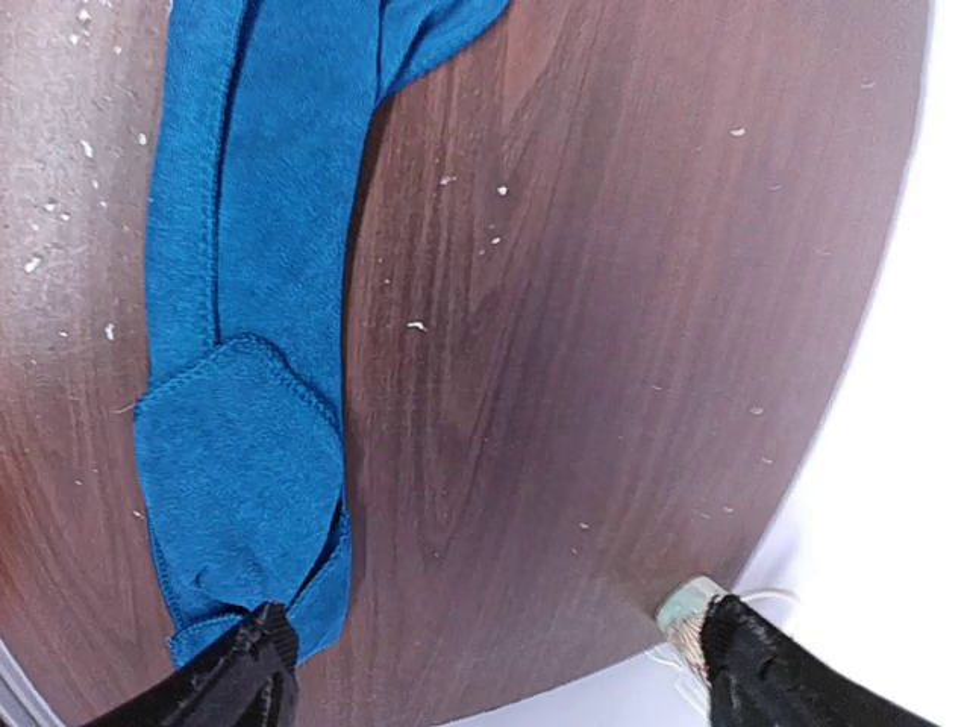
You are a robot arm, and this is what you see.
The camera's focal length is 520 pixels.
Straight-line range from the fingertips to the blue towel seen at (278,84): 6.5 in.
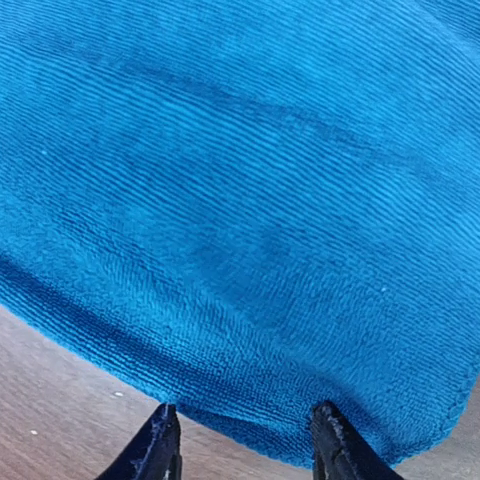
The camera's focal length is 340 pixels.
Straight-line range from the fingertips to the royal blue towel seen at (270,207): 2.5 in.
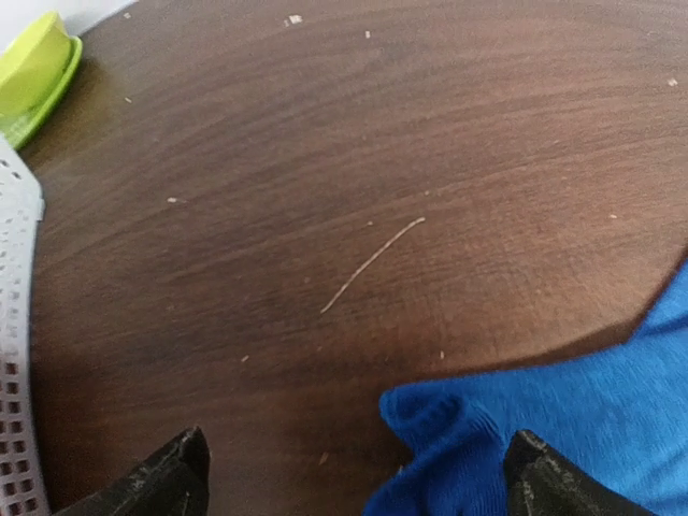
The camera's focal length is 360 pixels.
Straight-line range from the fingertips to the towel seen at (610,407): 3.4 in.
